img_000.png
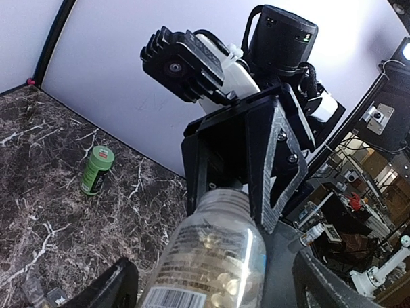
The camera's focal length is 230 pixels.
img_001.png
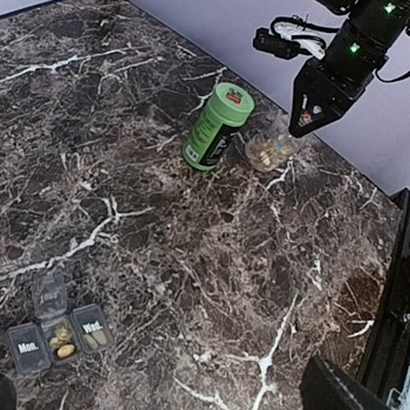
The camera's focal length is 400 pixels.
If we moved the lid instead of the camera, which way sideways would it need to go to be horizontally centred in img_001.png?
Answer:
right
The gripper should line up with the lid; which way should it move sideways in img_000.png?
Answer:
left
